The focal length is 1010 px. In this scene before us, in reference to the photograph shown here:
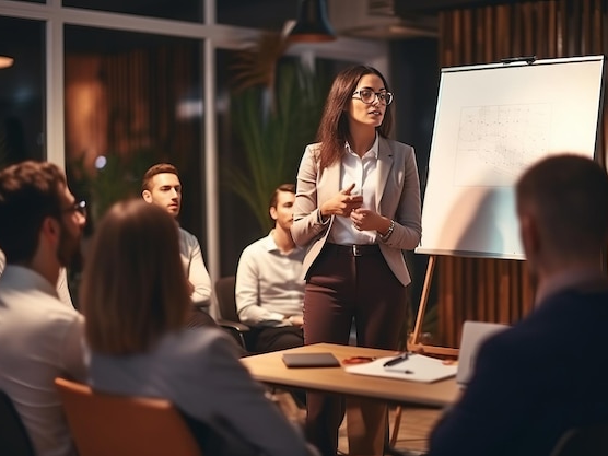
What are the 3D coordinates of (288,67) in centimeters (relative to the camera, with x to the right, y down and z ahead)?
(-11, -113, 706)

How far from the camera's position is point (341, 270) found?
4.02 m

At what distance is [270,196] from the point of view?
270 inches

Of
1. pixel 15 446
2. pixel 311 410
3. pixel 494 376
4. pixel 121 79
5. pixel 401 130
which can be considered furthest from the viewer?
pixel 401 130

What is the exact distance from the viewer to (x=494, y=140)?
4583mm

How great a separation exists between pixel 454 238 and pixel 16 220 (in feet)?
8.07

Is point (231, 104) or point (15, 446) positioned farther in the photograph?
point (231, 104)

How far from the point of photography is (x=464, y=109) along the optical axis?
15.6 feet

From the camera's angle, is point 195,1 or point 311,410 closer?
point 311,410

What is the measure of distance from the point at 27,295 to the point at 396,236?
5.92ft

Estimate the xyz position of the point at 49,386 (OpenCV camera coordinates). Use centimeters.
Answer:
(-63, 39, 248)

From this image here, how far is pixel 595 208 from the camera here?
2118 millimetres

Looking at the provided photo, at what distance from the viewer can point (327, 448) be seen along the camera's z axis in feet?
13.2

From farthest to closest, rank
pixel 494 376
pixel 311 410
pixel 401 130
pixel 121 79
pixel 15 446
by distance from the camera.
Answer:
pixel 401 130 > pixel 121 79 > pixel 311 410 > pixel 15 446 > pixel 494 376

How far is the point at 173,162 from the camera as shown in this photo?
22.7 feet

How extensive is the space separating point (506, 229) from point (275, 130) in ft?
9.10

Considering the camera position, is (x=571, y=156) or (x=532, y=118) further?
(x=532, y=118)

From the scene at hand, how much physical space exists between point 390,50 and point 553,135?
151 inches

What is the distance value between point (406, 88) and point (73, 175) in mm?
2983

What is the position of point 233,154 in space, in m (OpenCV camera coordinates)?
(-0.51, -0.53, 7.29)

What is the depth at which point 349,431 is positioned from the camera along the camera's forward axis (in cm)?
418

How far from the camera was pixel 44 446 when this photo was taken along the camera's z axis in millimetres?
2511

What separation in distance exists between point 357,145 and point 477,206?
2.33ft
